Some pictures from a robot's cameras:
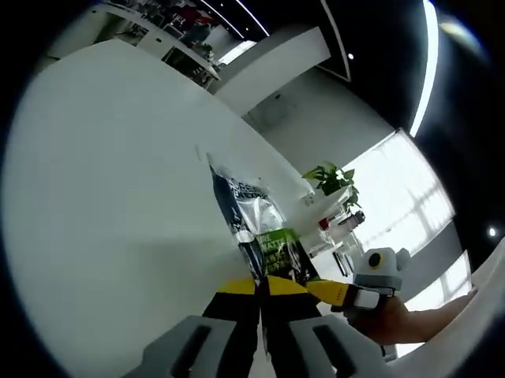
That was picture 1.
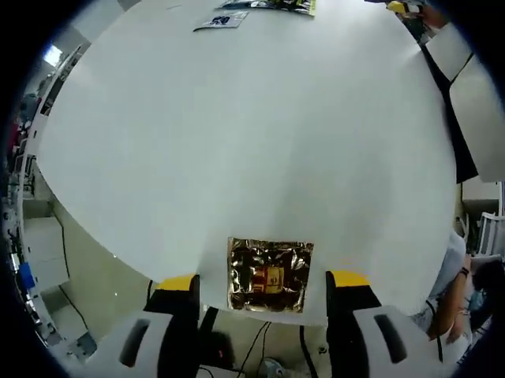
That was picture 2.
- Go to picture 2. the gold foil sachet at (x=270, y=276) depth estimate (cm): 12
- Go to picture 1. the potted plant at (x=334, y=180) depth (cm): 95
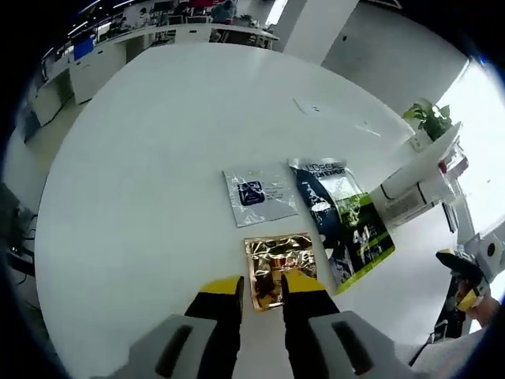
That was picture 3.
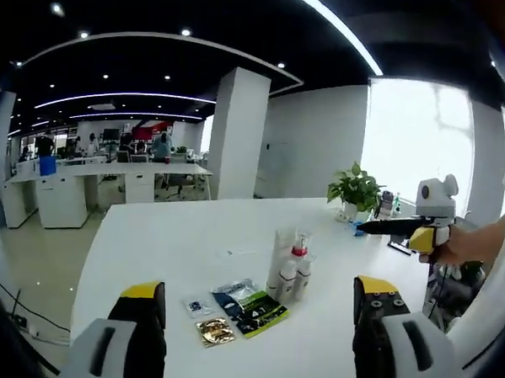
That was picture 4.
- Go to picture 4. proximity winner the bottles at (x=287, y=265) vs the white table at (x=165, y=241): bottles
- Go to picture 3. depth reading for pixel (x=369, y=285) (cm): 15
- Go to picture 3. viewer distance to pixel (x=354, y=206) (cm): 18
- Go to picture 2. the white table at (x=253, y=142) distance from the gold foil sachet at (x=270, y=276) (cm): 10
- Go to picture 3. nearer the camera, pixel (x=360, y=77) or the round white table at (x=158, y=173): round white table at (x=158, y=173)
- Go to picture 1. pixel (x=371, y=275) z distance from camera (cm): 18
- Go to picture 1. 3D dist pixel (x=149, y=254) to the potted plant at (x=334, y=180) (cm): 101
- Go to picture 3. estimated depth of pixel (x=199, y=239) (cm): 13
